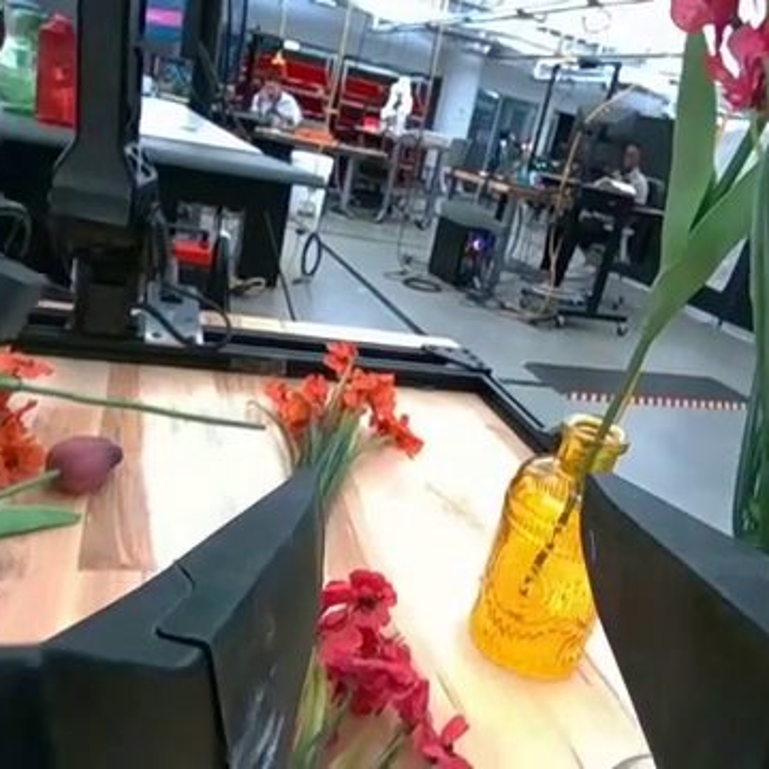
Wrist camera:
* **tool-frame move to the yellow vase near column 535, row 618:** 60 mm right, 171 mm down, 188 mm forward.
* **the green stem near column 26, row 387 along-axis distance ahead of gripper:** 328 mm.
* **side offset from the gripper to the green stem near column 26, row 387:** 251 mm left.
